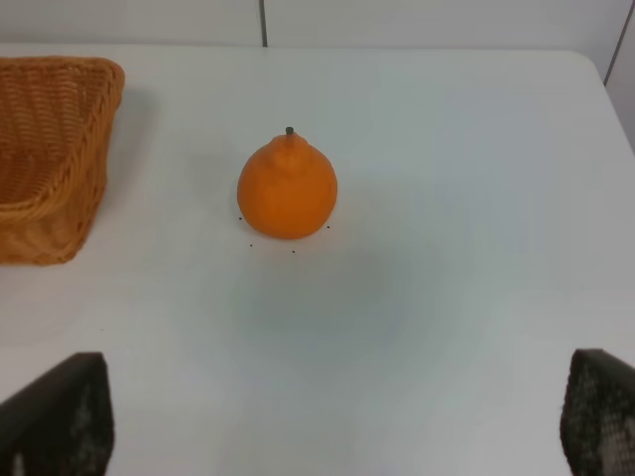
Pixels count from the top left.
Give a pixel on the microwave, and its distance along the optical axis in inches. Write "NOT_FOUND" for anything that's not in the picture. NOT_FOUND
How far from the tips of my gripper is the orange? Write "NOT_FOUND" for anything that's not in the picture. 13.5 inches
